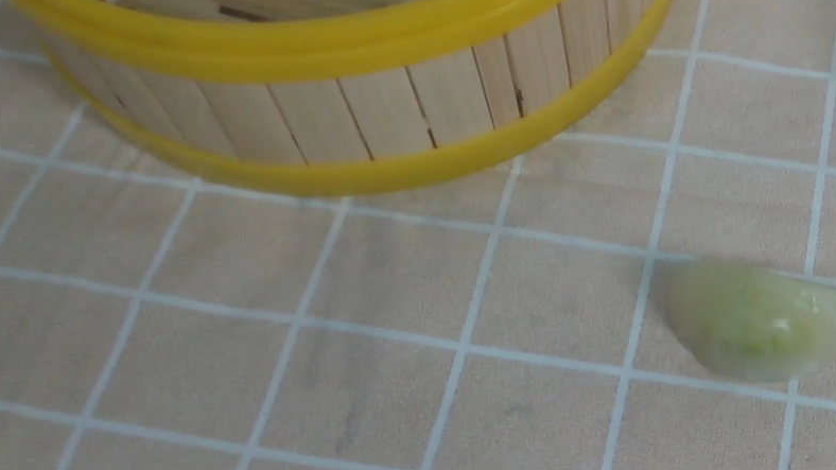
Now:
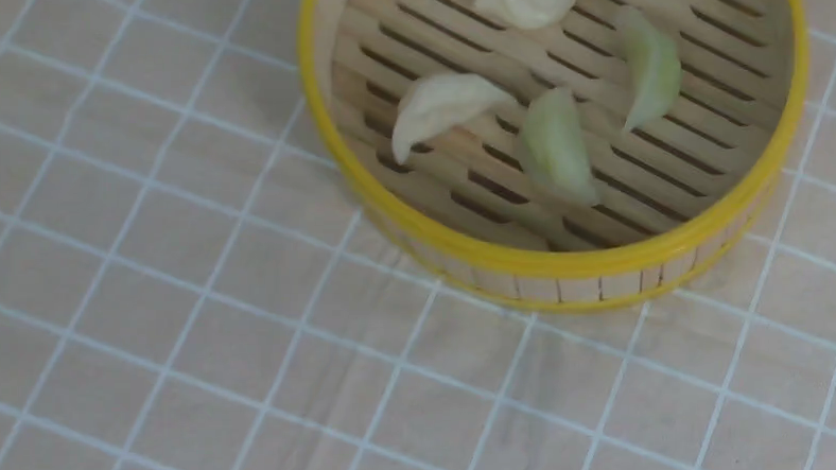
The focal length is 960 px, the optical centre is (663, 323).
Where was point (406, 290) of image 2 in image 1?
[149, 196]
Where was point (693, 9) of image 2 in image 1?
out of view
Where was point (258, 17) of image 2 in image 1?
out of view
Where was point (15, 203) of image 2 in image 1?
out of view
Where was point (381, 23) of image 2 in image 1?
out of view
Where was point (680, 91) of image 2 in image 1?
out of view
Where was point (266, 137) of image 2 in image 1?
out of view
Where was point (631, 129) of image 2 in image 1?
out of view
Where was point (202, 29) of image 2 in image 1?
out of view
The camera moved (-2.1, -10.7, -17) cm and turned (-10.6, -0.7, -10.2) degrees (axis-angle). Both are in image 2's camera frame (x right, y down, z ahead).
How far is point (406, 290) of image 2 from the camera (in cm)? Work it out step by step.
Match in image 1: (149, 196)
Lens distortion: small
Corrected for the turn = (149, 196) rotated by (10.6, 0.7, 10.2) degrees = (186, -83)
Shift in y = -83 − 290 = -373 px
Pixels from centre = -83 − 323 = -406 px
Depth = (focal length × move down − pixels from centre × move ahead) / shift = (960 × (-10.7) − (-406) × (-17)) / (-373) = (-10272 − 6902) / (-373) = -17174 / (-373) = 46.0 cm
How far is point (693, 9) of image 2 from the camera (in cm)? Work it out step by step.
Match in image 1: out of view, so can't triangulate
Depth ≈ 45.7 cm
